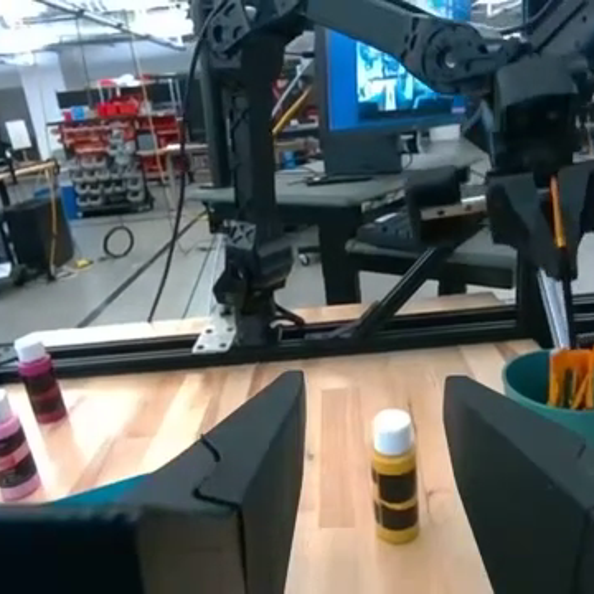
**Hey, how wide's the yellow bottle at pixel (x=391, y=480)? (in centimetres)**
About 3.0 centimetres

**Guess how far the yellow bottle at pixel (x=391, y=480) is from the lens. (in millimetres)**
About 376 millimetres

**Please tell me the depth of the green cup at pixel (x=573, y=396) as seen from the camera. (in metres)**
About 0.338 metres

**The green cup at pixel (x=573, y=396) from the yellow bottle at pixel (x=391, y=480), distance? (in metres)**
About 0.134 metres

